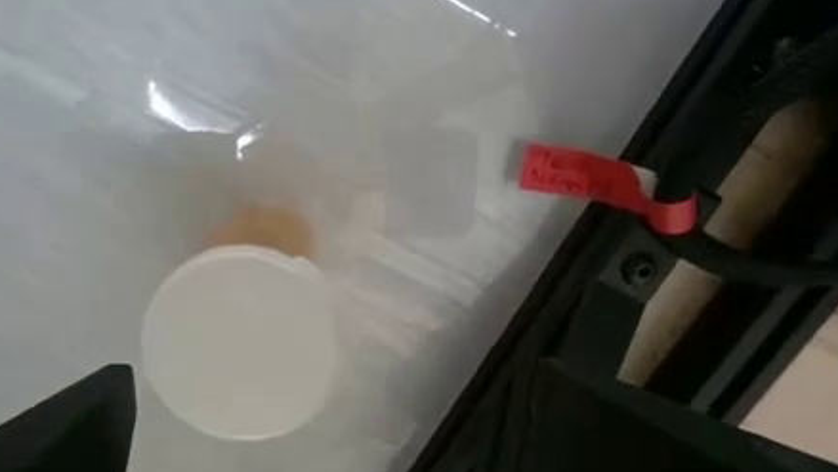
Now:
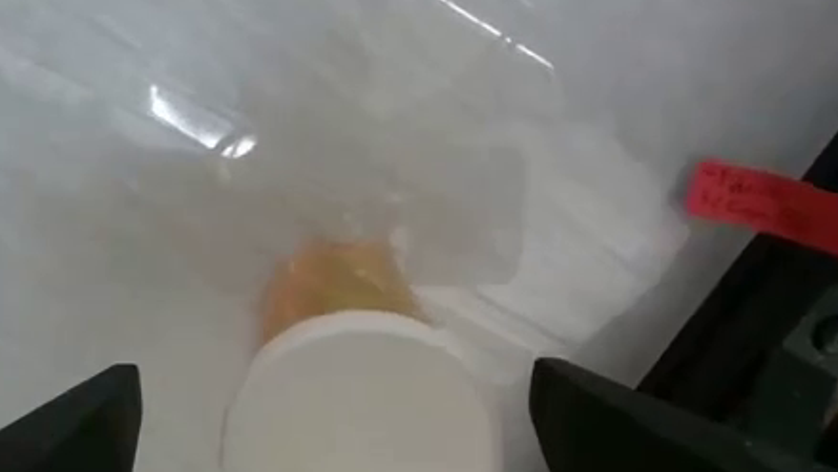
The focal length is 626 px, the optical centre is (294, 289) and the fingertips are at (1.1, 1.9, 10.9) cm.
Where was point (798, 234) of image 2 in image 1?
[606, 196]
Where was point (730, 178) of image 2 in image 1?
[550, 158]
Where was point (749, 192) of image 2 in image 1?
[565, 167]
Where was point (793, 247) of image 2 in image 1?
[607, 207]
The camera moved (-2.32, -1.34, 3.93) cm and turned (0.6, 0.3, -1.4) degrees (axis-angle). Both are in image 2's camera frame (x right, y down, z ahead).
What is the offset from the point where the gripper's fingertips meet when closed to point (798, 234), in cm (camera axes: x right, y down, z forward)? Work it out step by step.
Match in image 1: (606, 196)
Lens distortion: small
Corrected for the turn = (606, 196) rotated by (-0.6, -0.3, 1.4) degrees = (604, 210)
Shift in x = 604 - 798 = -194 px
Pixels from centre = 604 - 294 = 310 px
Depth = (focal length × move right - pixels from centre × move ahead) / shift = (626 × (-2.32) - 310 × 3.93) / (-194) = (-1452.32 - 1218.3) / (-194) = -2670.62 / (-194) = 13.8 cm
Right of the camera ≈ 11.3 cm
Down from the camera ≈ -1.2 cm
Offset = (right, down, depth) - fingertips = (11.3, -1.2, 13.8) - (1.1, 1.9, 10.9) = (10.2, -3.1, 2.9) cm
Is that point where the fingertips would close? no
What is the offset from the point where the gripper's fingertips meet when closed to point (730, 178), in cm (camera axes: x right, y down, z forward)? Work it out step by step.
Match in image 1: (550, 158)
Lens distortion: small
Corrected for the turn = (550, 158) rotated by (-0.6, -0.3, 1.4) degrees = (549, 171)
Shift in x = 549 - 730 = -181 px
Pixels from centre = 549 - 294 = 255 px
Depth = (focal length × move right - pixels from centre × move ahead) / shift = (626 × (-2.32) - 255 × 3.93) / (-181) = (-1452.32 - 1002.15) / (-181) = -2454.47 / (-181) = 13.6 cm
Right of the camera = (x - centre x) × depth / focal length = (730 - 294) × 13.6 / 626 = 9.5 cm
Down from the camera = (y - centre y) × depth / focal length = (178 - 289) × 13.6 / 626 = -2.4 cm
Offset = (right, down, depth) - fingertips = (9.5, -2.4, 13.6) - (1.1, 1.9, 10.9) = (8.4, -4.3, 2.7) cm
Is that point where the fingertips would close? no
